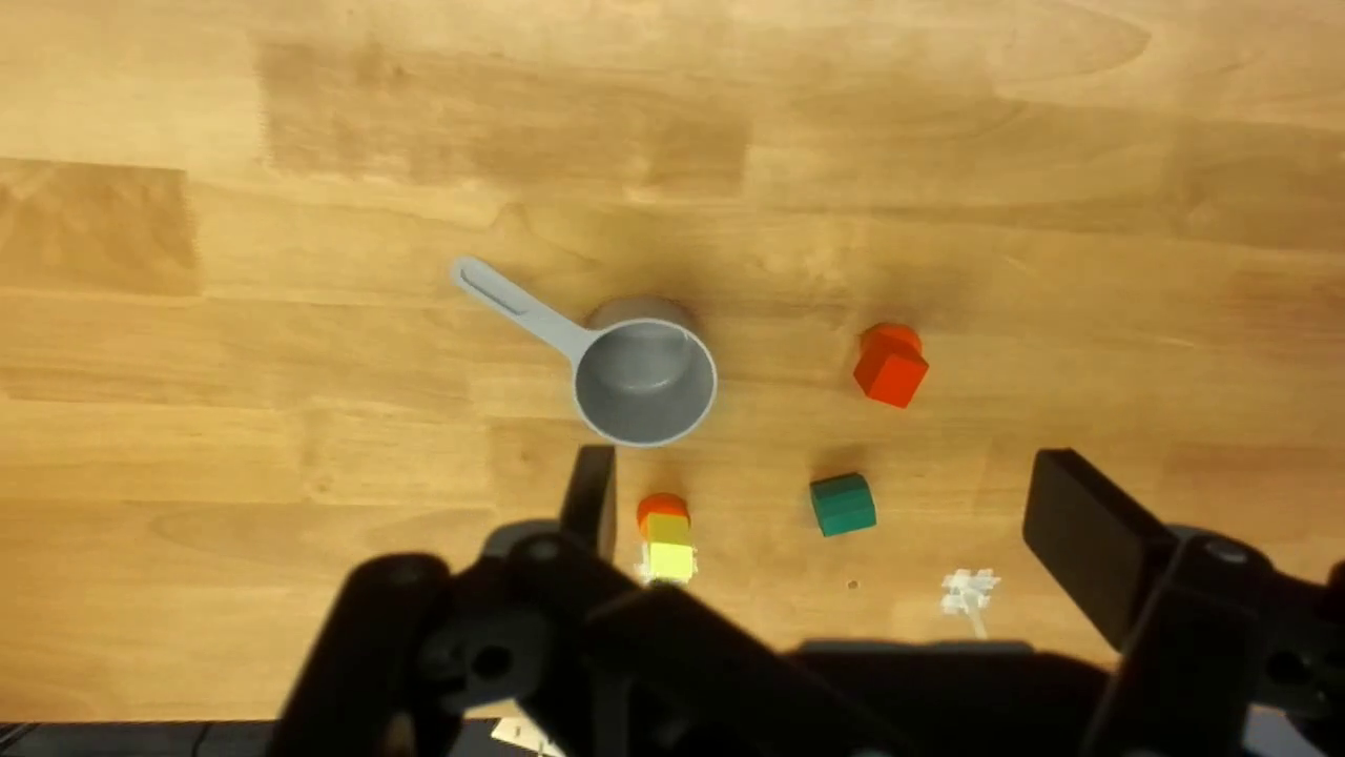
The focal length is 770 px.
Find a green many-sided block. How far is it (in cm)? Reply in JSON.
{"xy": [843, 505], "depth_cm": 54.6}
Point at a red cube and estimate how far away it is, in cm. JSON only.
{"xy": [892, 376], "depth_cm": 47.3}
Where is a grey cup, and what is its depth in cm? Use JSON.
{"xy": [644, 389], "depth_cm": 51.9}
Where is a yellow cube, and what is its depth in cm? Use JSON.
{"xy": [668, 554], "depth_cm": 52.0}
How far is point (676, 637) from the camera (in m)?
0.088
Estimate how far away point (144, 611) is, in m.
0.573
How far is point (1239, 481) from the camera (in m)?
0.605
